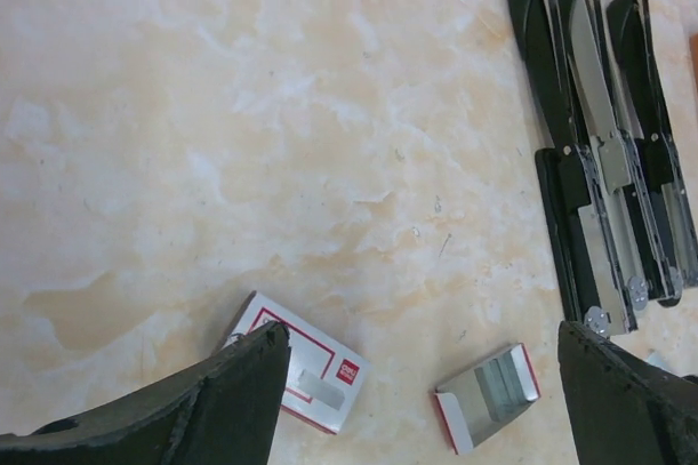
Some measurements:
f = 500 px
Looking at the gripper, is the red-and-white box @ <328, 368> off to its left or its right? left
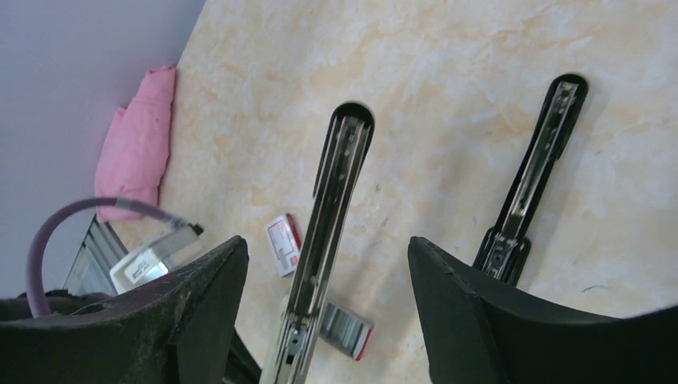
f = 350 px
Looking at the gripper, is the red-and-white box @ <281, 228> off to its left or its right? left
